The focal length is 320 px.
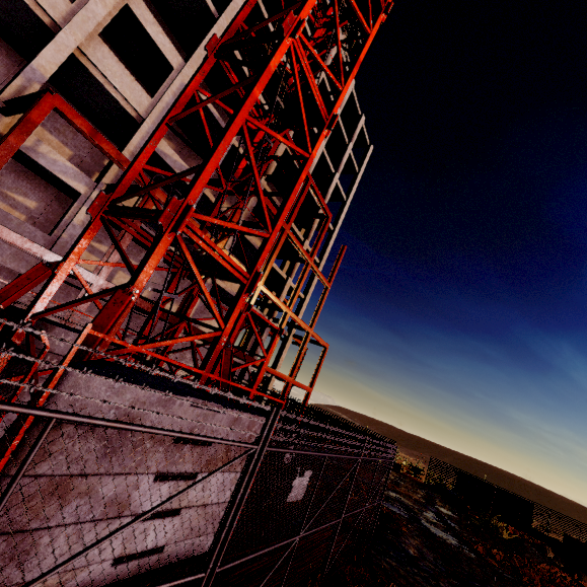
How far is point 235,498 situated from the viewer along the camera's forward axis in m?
3.17

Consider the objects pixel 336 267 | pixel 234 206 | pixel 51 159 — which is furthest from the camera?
pixel 336 267

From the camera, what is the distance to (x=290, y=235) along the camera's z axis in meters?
20.5

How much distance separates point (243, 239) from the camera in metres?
23.9

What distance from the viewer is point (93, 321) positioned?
4497mm

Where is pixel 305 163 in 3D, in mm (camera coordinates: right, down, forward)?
(315, -3346, 8278)

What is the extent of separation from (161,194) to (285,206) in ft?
23.6

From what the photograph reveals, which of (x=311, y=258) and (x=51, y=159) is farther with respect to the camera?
(x=311, y=258)

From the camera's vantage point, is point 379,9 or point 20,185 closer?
point 379,9

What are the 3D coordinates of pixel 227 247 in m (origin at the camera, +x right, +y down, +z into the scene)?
(-4.36, -3.05, 21.62)

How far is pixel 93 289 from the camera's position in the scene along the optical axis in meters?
11.5

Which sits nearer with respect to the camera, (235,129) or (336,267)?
(235,129)

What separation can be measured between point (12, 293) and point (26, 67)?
10.9 meters

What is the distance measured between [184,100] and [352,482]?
9144 millimetres

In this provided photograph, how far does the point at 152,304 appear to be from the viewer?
531 inches

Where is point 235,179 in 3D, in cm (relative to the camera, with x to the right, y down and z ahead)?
(-135, -267, 759)

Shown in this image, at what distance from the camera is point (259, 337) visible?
11595 mm

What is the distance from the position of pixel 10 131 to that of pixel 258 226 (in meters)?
13.4

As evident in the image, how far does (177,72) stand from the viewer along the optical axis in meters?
16.5

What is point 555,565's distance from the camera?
60.4 ft

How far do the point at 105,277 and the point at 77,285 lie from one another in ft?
14.6

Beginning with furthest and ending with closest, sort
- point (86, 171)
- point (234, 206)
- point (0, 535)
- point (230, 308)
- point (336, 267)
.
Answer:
point (336, 267)
point (86, 171)
point (234, 206)
point (230, 308)
point (0, 535)

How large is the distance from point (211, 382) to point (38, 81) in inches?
517
